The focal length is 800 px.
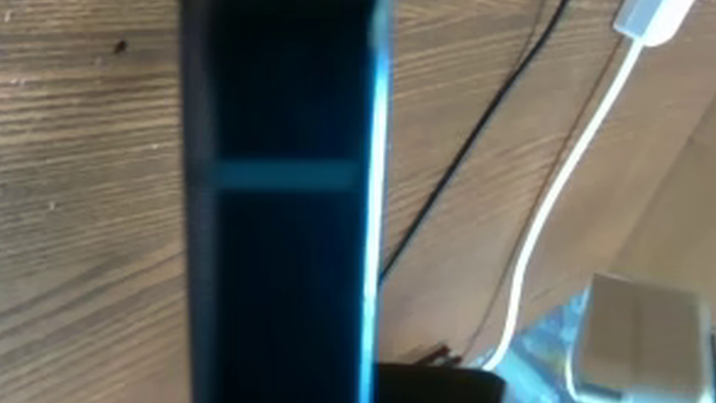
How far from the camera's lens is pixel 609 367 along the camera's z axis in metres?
0.157

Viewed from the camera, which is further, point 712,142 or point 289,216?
point 712,142

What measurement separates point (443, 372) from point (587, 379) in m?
0.078

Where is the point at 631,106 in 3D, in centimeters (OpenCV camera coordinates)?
(22.2, -7.6, 68.4)

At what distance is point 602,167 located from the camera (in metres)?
0.720

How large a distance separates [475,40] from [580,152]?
0.781 ft

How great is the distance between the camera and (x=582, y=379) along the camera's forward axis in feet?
0.512

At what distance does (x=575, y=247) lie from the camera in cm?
81.3

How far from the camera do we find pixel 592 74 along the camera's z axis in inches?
22.65

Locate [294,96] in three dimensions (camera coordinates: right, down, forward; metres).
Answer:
(-0.004, -0.007, 0.053)

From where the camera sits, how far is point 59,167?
25.1 centimetres

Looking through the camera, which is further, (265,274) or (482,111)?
(482,111)

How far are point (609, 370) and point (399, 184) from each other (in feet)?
0.949

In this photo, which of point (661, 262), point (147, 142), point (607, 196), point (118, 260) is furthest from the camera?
point (661, 262)

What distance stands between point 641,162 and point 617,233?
130mm

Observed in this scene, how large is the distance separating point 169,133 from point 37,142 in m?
0.054

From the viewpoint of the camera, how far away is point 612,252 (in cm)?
95.7

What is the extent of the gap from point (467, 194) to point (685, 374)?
0.371 meters

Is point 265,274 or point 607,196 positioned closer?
point 265,274

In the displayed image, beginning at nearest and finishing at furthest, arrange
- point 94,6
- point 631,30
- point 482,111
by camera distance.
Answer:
point 94,6 → point 482,111 → point 631,30

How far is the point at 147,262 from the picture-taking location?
0.311 m

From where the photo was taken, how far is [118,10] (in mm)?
237

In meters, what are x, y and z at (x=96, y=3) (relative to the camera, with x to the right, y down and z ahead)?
(-0.076, -0.057, 0.230)
